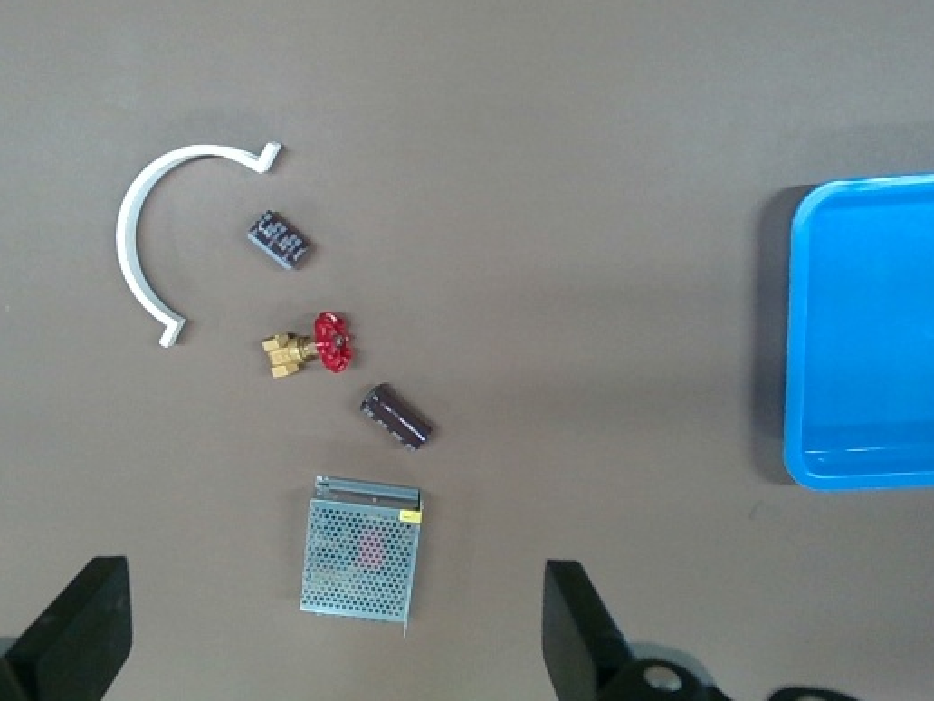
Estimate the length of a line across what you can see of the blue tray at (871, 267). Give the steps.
Physical span: about 26.1 cm
Edge pixels: (869, 180), (869, 488)
Apparent span = 488 - 180 = 308 px
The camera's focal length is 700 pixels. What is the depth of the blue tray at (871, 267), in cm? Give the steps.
Distance = focal length * physical span / apparent span = 700 * 26.1 / 308 = 59.3 cm
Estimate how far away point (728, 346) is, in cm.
61.4
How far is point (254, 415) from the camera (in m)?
0.64
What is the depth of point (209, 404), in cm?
64.3
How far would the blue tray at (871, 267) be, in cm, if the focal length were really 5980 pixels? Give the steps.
Distance = focal length * physical span / apparent span = 5980 * 26.1 / 308 = 506.7 cm
